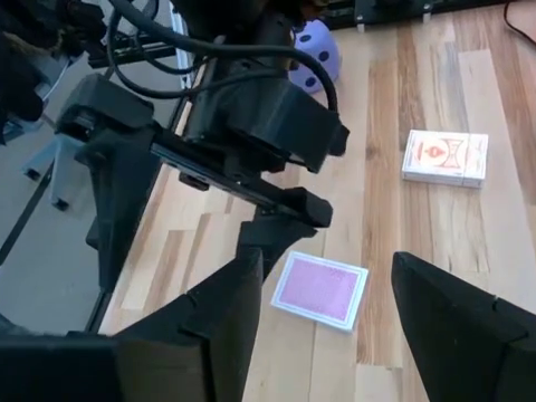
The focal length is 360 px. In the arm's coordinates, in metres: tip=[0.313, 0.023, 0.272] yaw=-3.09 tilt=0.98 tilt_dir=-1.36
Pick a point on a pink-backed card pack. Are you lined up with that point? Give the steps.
Pink-backed card pack: at (319, 287)
Spot straight below the gripper: (378, 391)
Offset right in the image ≈ -0.048 m
Offset up in the image ≈ 0.100 m
Image right, in the arm's axes = (cos(yaw), sin(yaw)) = (cos(-3.09), sin(-3.09)) = (-0.999, -0.052)
Image up, in the arm's axes = (-sin(yaw), cos(yaw)) = (0.052, -0.999)
Move = offset right · image right + offset up · image up = -0.048 · (-0.999, -0.052) + 0.100 · (0.052, -0.999) = (0.053, -0.097) m
Goal = tip + move = (0.313, 0.023) + (0.053, -0.097) = (0.366, -0.074) m
Length of the move = √(0.053² + (-0.097)²) = 0.111 m
Lined up (within 0.02 m)? 0.111 ≥ 0.02, so no
